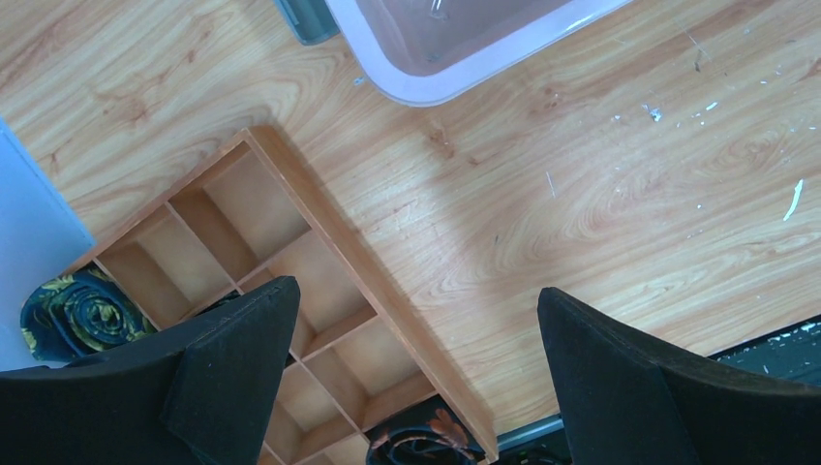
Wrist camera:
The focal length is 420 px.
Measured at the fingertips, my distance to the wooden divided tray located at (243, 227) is 268 mm.
